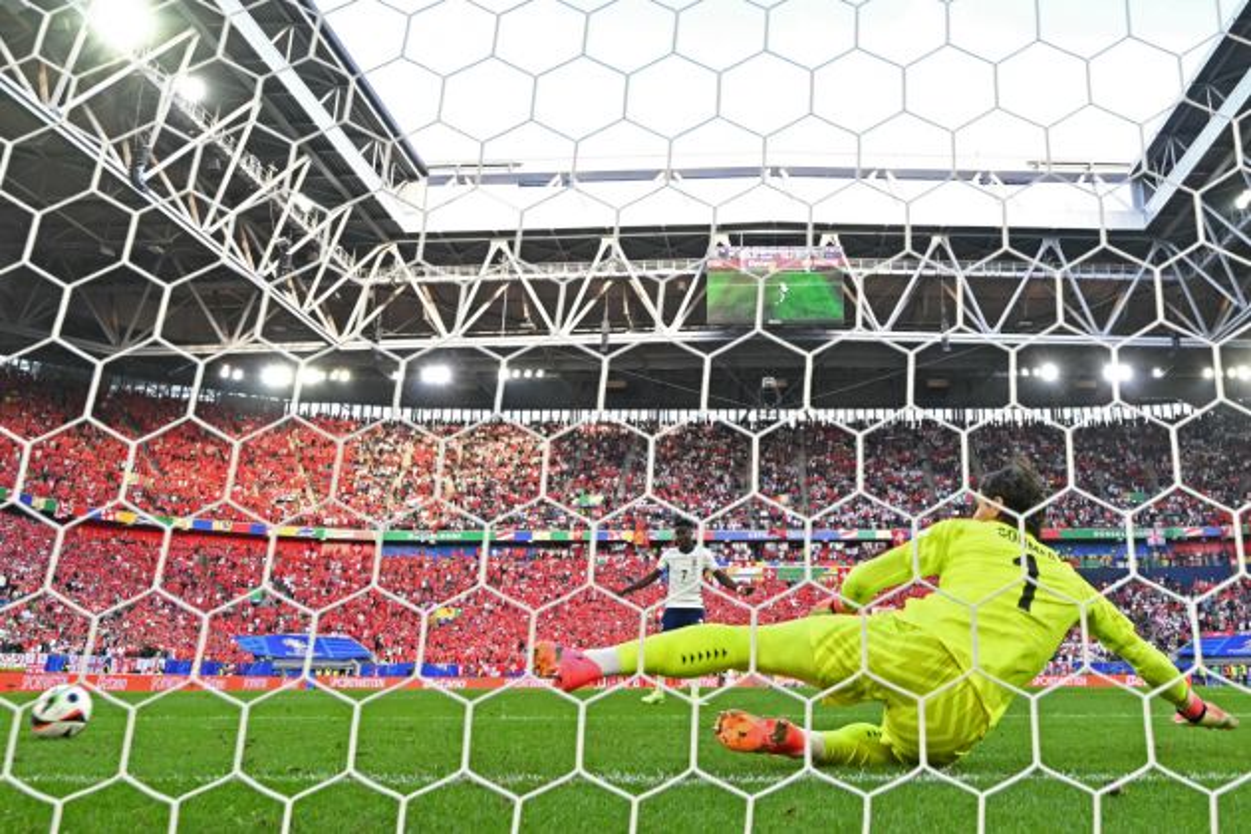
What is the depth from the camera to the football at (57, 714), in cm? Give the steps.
Edge pixels: (30, 710), (92, 710)
Actual size across the line of sight ≈ 25.9 cm
Size in the image = 92 - 30 = 62 px
Focal length ≈ 860 px
Distance from the camera = focal length × actual size / size in the image = 860 × 25.9 / 62 = 359.3 cm
